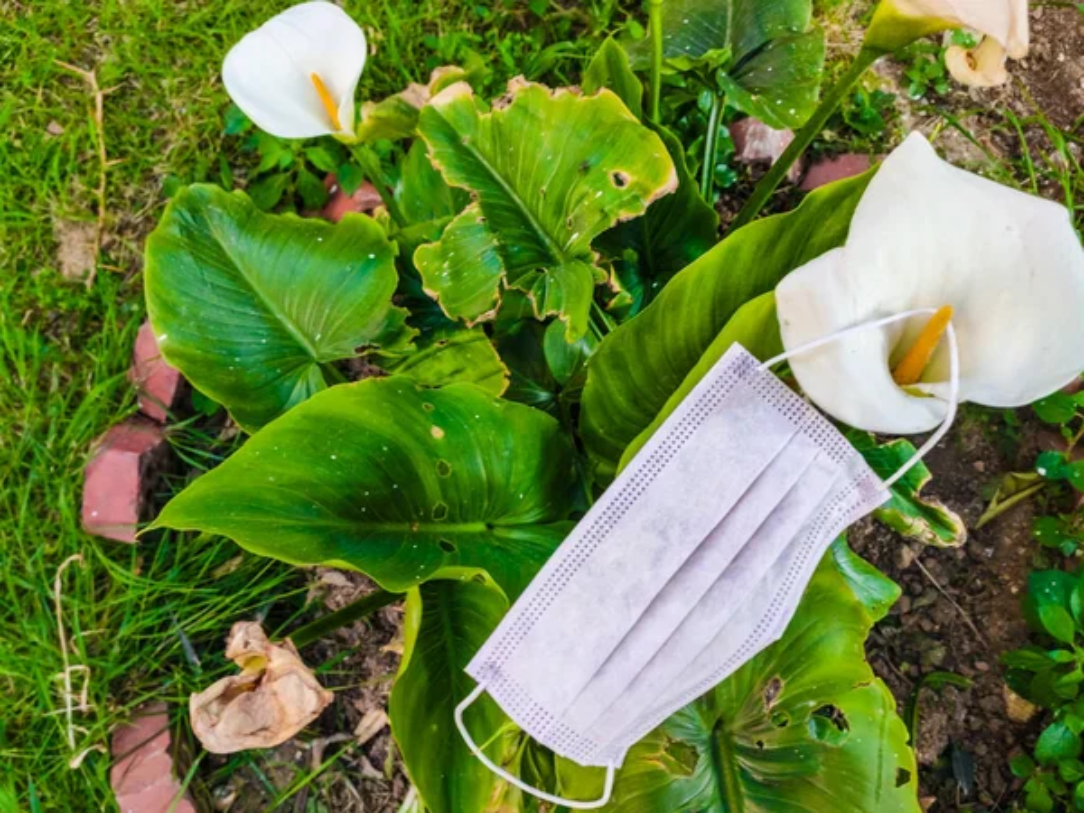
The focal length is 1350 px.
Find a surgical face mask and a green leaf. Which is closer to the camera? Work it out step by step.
Surgical face mask: pixel (680, 564), depth ≈ 54.5 cm
Green leaf: pixel (392, 485), depth ≈ 60.4 cm
Depths: 54.5 < 60.4
Closer: surgical face mask
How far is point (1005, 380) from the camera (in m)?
0.497
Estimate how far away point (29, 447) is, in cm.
80.6
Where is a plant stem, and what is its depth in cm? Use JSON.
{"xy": [804, 138], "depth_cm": 63.7}
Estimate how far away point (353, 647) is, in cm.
78.1
